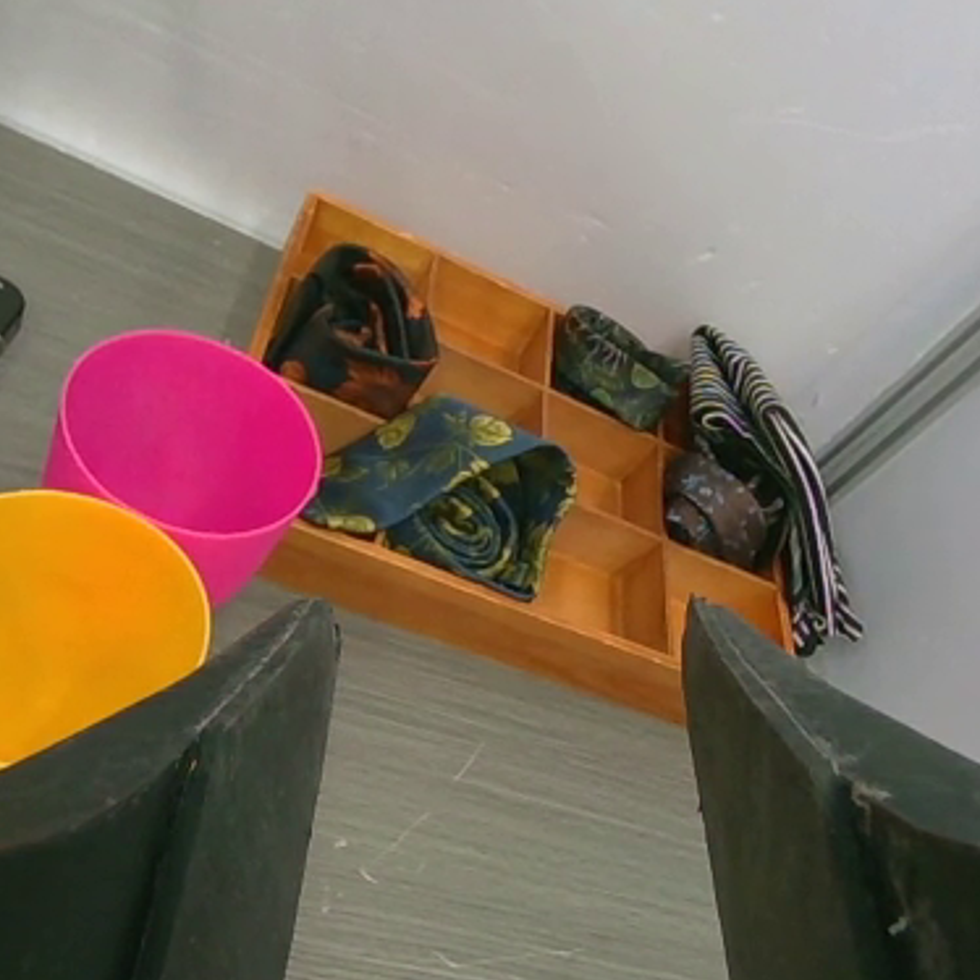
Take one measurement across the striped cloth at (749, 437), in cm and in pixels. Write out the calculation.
Real size ~ 23.5 cm
Edge pixels: (698, 328), (844, 636)
Apparent size = sqrt((844 - 698)**2 + (636 - 328)**2) = 341 px
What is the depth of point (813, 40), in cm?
58.2
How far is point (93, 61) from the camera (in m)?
0.606
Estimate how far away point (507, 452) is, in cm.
51.4
